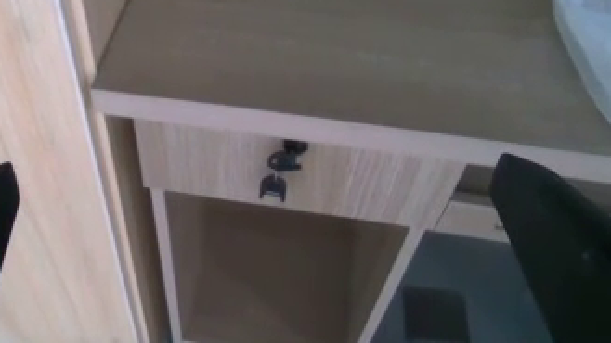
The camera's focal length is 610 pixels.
how far apart the spot at 567,210 and the spot at 561,143
In cm, please. Answer in JSON.
Answer:
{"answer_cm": 40}
how far away is the spot at 567,210 from the camera in this shot
In cm, please. Answer in JSON.
Answer:
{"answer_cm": 12}
How far is the spot at 262,21 from where the picture was taken, in cm? Answer in JSON.
Answer:
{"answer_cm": 55}
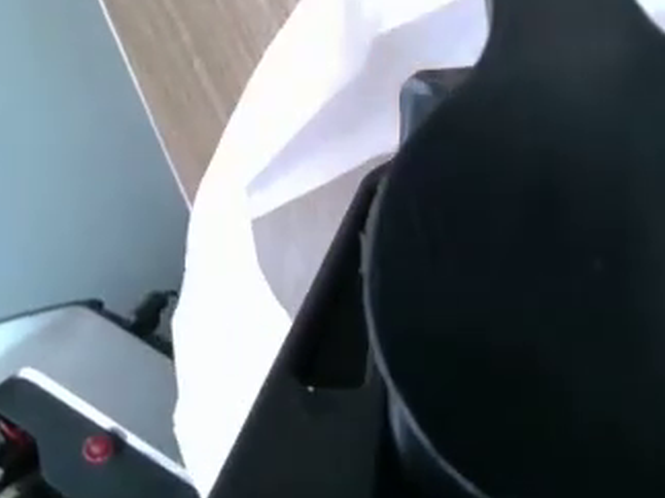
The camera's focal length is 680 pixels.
how far apart the spot at 27,77 and the spot at 159,36
In cm, please. Answer in JSON.
Answer:
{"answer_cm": 86}
how far away is the spot at 200,33 from the camera in this shot
In cm, please. Answer in JSON.
Answer:
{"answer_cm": 33}
How far is the spot at 58,461 from where the picture was taken, in cm? Answer in JSON.
Answer:
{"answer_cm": 71}
